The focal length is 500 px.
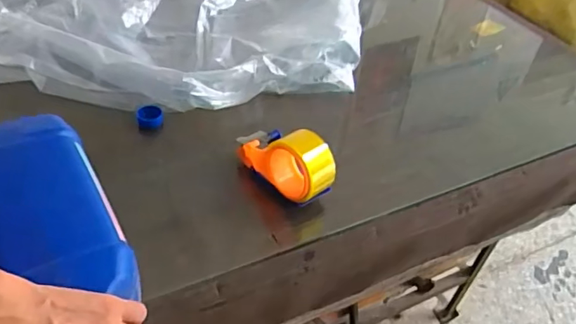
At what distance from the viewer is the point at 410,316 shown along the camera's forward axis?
158.9 centimetres

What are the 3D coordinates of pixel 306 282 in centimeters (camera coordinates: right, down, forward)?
(2.6, 16.7, 70.1)

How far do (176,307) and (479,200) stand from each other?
51.0cm

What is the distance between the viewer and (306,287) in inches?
28.17

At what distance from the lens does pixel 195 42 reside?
40.00 inches

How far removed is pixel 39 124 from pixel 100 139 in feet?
1.120

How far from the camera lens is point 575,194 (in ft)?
3.436

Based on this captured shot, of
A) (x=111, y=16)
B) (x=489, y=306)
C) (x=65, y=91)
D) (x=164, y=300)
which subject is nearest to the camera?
(x=164, y=300)

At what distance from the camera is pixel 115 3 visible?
1020mm

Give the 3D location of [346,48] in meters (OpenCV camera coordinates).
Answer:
(0.118, -0.229, 1.018)

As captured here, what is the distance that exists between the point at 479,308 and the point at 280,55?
113.8 cm

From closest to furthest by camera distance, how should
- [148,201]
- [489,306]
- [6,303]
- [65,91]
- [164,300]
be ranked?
[6,303] < [164,300] < [148,201] < [65,91] < [489,306]

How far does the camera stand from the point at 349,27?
1.041m

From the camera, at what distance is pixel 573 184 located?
0.992 meters

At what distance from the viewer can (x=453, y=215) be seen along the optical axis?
804 mm

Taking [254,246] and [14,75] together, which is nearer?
[254,246]

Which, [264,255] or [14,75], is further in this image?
[14,75]

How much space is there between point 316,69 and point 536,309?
1.224 metres

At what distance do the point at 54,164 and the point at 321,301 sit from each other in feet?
1.518

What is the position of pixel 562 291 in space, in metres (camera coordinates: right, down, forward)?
(0.948, 0.445, 1.740)

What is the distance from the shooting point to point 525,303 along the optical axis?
1681 millimetres

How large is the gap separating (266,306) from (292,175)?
0.611ft

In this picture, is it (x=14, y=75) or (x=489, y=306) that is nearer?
(x=14, y=75)
